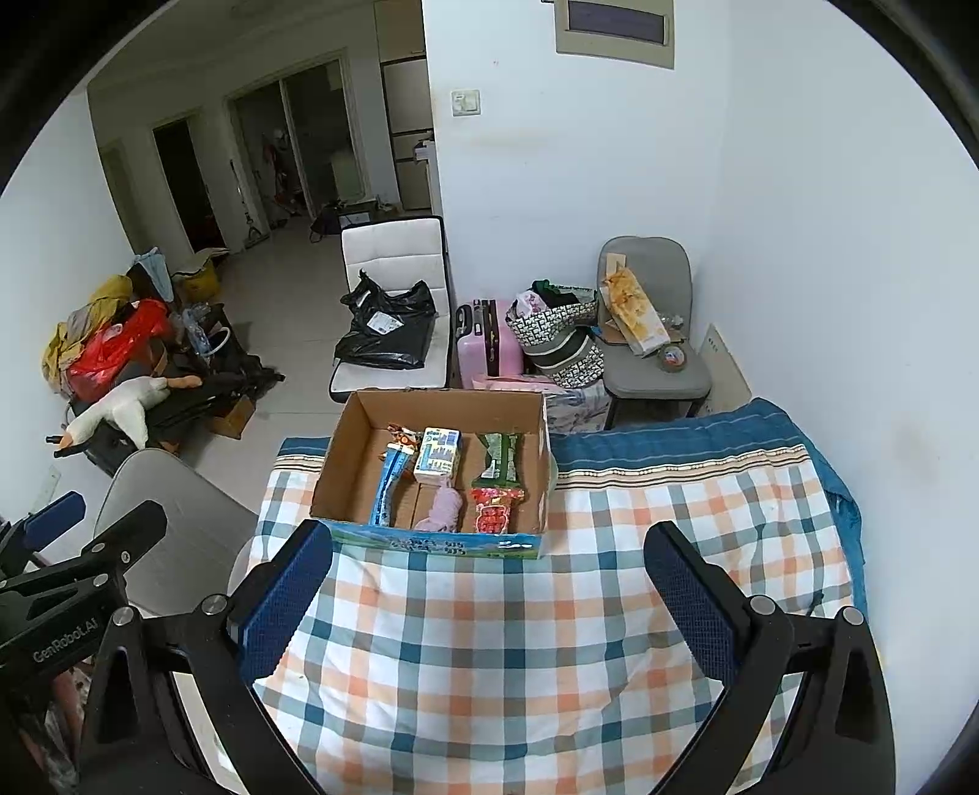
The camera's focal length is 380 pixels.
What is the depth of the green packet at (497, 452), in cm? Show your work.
Physical size ~ 8.9 cm
Opposite edges: (497, 433), (497, 487)
Apparent size = 487 - 433 = 54 px
Depth = focal length * physical size / apparent size = 380 * 8.9 / 54 = 62.6 cm
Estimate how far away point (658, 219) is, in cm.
108.7
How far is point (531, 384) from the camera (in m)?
1.290
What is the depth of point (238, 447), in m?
1.608
